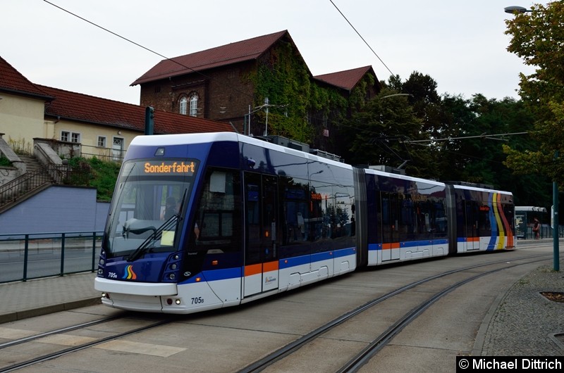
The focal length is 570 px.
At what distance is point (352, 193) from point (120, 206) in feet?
29.5

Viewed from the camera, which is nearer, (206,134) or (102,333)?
(102,333)

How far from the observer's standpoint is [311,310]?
1093cm

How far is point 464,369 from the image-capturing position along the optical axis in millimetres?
6617

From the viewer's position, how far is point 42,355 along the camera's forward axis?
23.2ft

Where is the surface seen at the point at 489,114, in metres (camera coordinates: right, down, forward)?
(22.39, -7.79, 61.44)

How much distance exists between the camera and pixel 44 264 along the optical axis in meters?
14.0

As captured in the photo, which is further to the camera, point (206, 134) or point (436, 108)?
point (436, 108)

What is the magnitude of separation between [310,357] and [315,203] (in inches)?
267

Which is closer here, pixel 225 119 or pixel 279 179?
pixel 279 179

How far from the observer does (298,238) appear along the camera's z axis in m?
12.6

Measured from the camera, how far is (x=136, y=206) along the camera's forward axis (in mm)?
9492

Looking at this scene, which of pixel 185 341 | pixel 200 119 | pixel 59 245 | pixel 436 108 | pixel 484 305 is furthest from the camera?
pixel 436 108

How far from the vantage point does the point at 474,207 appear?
27484 millimetres

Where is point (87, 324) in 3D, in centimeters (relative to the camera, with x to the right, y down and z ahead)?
(-311, 222, 913)

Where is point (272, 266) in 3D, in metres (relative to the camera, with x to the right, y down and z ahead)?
(-0.19, 1.59, 11.30)

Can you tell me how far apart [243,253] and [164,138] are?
2.49 meters

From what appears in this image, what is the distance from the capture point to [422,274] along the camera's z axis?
18062mm

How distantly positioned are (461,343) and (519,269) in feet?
45.9

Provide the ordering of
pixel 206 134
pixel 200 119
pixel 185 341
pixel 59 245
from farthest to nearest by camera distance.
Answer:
1. pixel 200 119
2. pixel 59 245
3. pixel 206 134
4. pixel 185 341

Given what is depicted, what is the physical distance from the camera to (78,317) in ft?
32.1

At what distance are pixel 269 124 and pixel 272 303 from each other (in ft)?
121

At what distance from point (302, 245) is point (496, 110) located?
58989 millimetres
